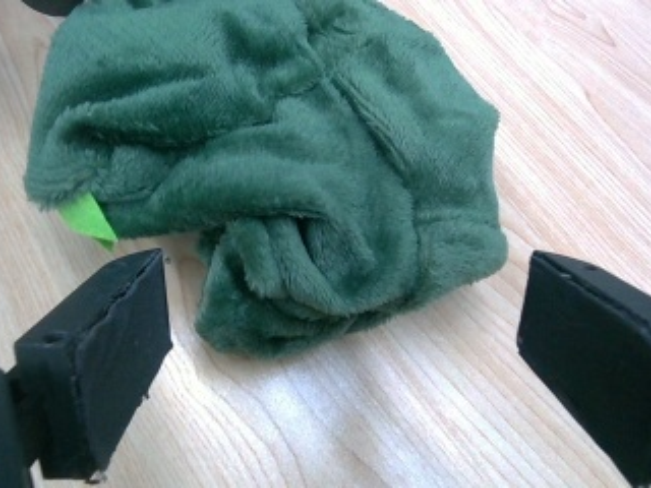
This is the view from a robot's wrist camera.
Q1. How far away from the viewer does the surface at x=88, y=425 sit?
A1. About 6.3 cm

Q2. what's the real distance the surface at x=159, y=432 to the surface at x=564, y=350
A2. About 11.6 cm

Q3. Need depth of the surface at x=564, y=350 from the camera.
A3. About 8.6 cm

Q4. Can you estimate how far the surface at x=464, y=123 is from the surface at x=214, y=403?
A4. About 12.3 cm

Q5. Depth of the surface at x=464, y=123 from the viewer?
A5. About 14.7 cm

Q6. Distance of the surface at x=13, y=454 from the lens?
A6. About 4.7 cm

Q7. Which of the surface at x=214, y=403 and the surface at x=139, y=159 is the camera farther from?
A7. The surface at x=214, y=403

